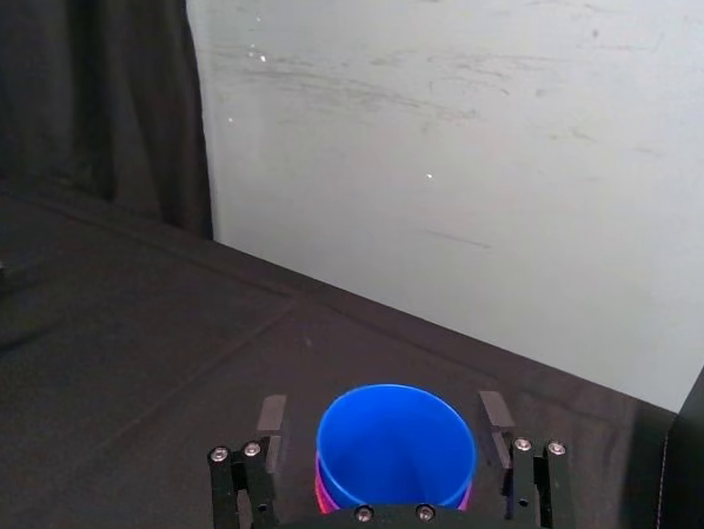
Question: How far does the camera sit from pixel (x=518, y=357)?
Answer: 15.7 inches.

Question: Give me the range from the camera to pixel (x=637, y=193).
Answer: 22.2 inches.

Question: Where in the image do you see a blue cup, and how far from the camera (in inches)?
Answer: (x=396, y=448), 9.1 inches

